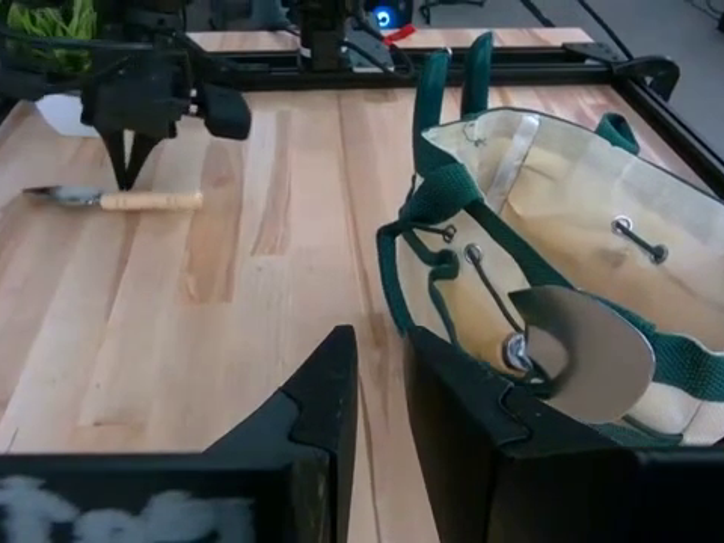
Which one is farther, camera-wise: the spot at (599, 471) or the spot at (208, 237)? The spot at (208, 237).
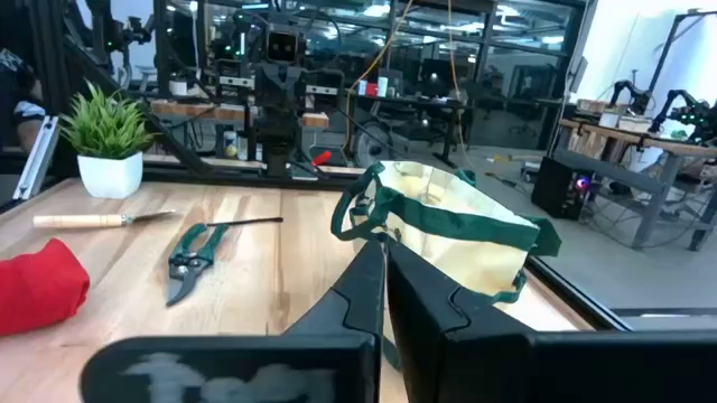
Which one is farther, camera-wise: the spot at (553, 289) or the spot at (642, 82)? The spot at (642, 82).
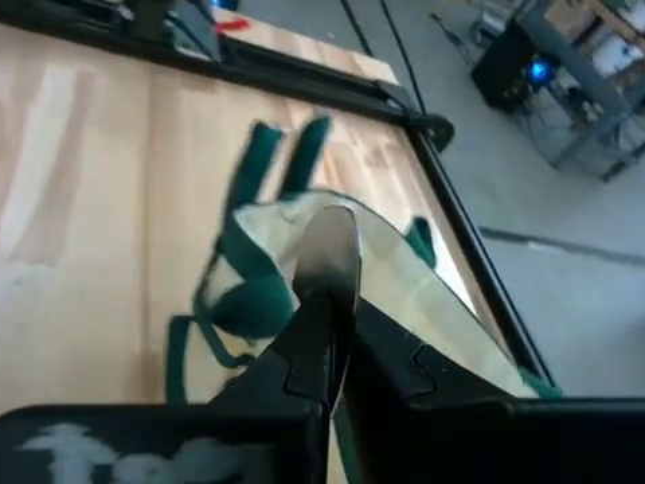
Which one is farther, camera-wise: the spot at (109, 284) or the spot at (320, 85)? The spot at (320, 85).
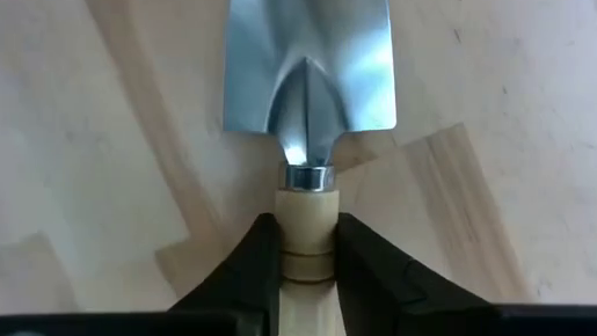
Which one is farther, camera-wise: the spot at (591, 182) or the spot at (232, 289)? The spot at (591, 182).
